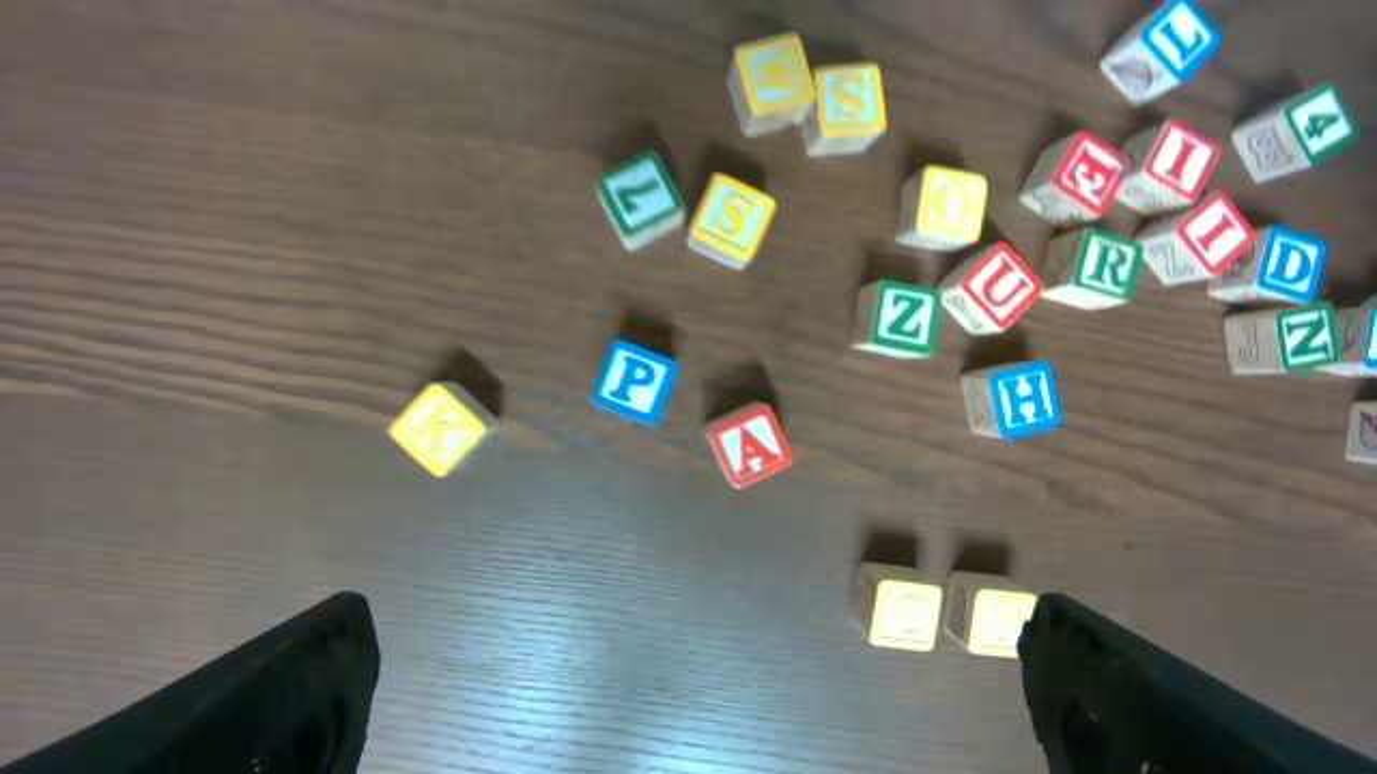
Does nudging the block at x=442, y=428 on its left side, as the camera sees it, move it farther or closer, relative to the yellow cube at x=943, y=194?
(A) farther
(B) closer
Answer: B
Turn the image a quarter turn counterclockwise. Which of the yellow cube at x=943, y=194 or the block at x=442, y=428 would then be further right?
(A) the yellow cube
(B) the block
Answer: B
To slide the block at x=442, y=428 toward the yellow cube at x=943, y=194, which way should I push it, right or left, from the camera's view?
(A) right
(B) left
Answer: A
